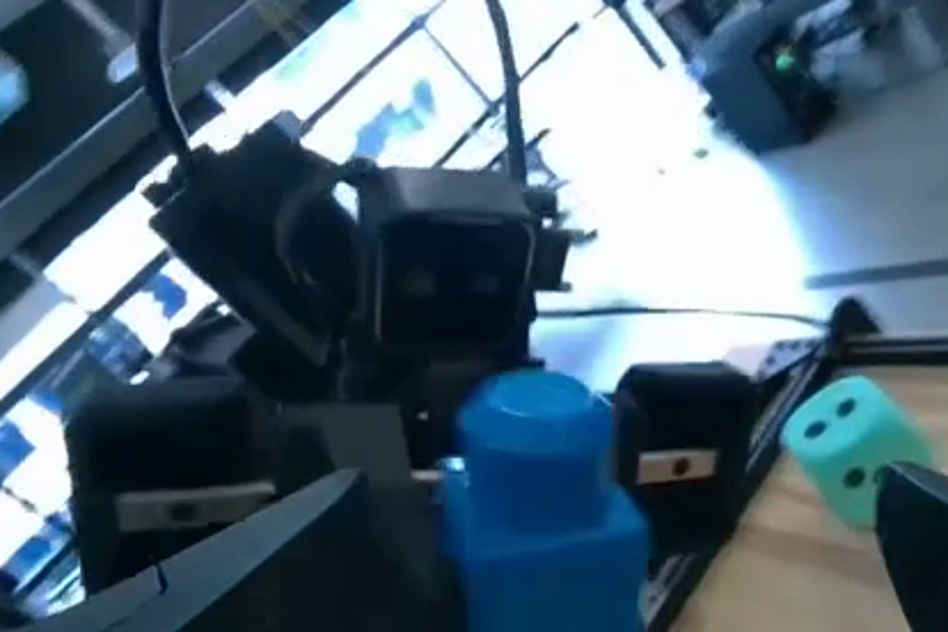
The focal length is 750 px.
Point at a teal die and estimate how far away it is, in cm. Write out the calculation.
Position in the image: (850, 445)
Endpoints: (813, 489), (899, 403)
Apparent size = sqrt((899 - 813)^2 + (489 - 403)^2) = 122 px
Real size ≈ 8.6 cm
Distance = focal length * real size / apparent size = 750 * 8.6 / 122 = 52.9 cm
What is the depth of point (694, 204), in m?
3.901
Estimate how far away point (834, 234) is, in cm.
269.2
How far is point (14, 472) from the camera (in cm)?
364.5
